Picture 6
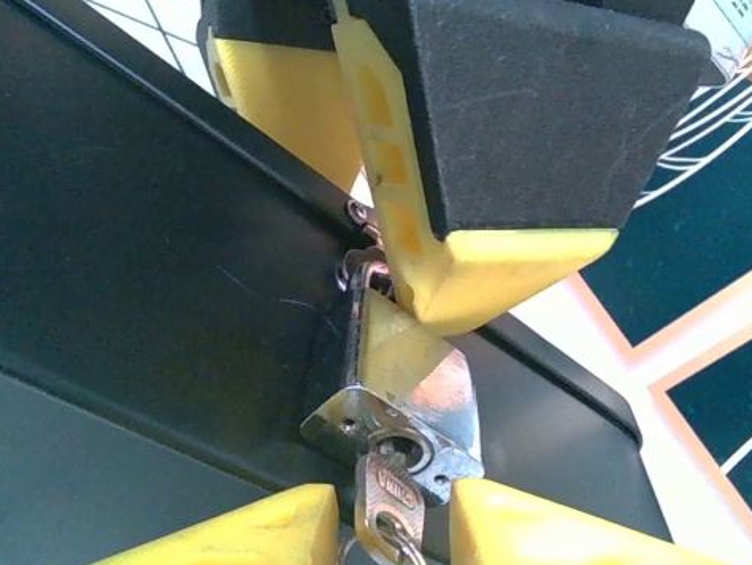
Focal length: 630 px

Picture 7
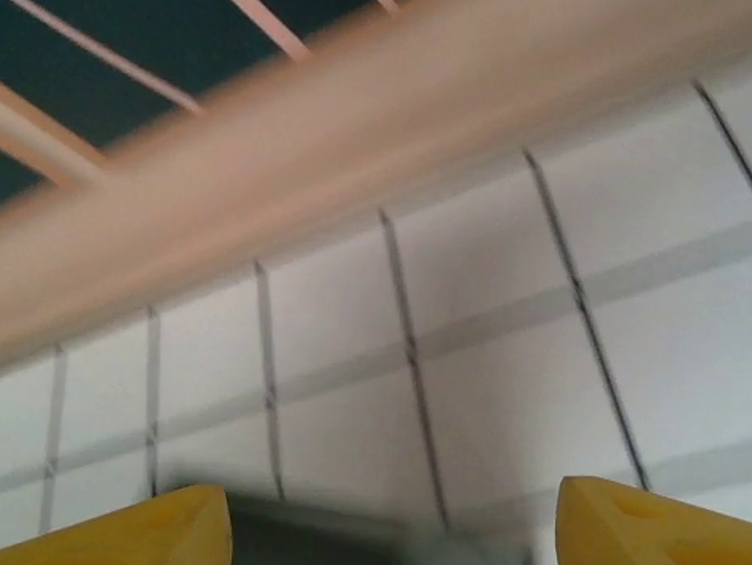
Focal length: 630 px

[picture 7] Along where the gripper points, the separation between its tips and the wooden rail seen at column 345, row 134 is three hundred thirty millimetres.
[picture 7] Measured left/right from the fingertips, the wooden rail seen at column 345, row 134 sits twenty-three millimetres left.
